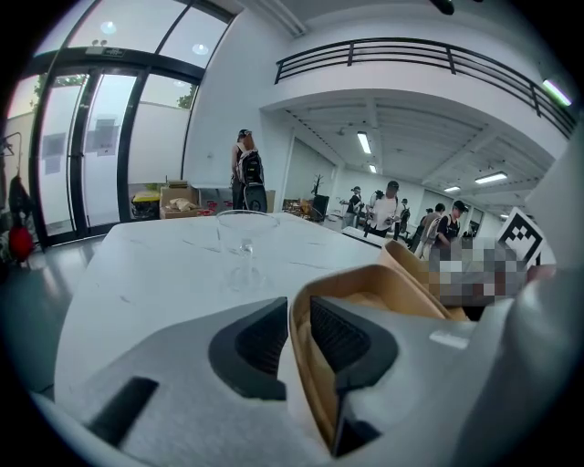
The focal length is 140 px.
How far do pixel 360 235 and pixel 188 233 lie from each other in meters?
1.706

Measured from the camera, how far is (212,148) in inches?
75.42

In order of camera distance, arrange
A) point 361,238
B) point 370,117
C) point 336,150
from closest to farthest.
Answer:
point 361,238, point 370,117, point 336,150

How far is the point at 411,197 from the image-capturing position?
4017mm

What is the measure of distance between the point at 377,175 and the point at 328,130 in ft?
8.197

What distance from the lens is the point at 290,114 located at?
275.3 cm

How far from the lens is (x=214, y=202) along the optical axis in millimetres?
1890

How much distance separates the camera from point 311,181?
451.0 centimetres

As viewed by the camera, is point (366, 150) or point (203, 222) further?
point (366, 150)

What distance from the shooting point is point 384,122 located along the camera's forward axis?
80.86 inches

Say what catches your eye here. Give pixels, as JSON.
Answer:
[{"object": "tall glass doors", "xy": [101, 145]}]

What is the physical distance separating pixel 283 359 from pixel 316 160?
4.991 m

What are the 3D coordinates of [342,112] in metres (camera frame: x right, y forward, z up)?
(0.956, 2.211, 2.437)

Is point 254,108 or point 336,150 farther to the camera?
point 336,150

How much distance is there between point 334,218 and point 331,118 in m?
3.635

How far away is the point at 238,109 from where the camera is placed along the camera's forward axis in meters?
1.937

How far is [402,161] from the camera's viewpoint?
11.471 ft

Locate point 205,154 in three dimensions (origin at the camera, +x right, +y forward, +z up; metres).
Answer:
(-1.500, 1.885, 1.292)
